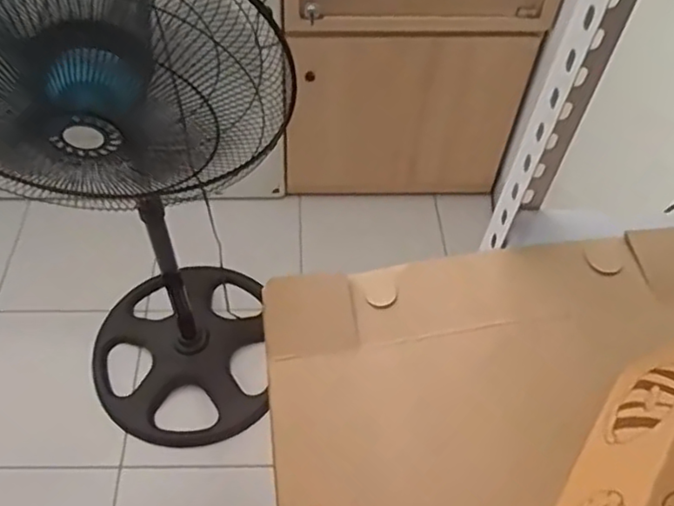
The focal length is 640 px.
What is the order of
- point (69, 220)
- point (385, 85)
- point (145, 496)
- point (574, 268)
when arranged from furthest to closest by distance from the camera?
point (69, 220), point (385, 85), point (145, 496), point (574, 268)

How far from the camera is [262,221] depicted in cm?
192.2

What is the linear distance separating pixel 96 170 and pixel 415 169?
3.414ft

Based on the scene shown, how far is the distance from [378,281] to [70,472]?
1242 mm

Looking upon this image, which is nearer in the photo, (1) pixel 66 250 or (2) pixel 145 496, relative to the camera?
(2) pixel 145 496

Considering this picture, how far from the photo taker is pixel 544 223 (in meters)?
0.46

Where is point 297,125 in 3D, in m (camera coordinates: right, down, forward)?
(-0.105, -0.337, 1.676)

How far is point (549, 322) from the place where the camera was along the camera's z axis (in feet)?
1.32

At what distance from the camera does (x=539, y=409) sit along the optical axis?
0.39 m

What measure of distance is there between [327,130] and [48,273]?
0.83m

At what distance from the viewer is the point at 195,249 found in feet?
5.44

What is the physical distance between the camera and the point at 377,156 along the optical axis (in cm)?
173.1

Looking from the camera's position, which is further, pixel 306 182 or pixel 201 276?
pixel 306 182

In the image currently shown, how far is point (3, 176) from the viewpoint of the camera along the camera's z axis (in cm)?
86.2

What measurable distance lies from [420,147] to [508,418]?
1.37 meters

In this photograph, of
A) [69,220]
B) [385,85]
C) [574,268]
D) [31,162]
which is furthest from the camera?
[69,220]

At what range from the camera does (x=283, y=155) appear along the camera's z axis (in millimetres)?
1771

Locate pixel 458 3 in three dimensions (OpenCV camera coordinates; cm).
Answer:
(28.4, -58.6, 150.5)

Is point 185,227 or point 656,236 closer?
point 656,236

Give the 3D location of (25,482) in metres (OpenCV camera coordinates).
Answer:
(-0.675, 0.496, 1.379)

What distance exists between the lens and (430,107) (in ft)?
5.29

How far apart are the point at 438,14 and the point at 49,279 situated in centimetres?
118.8

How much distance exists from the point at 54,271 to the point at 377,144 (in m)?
0.92
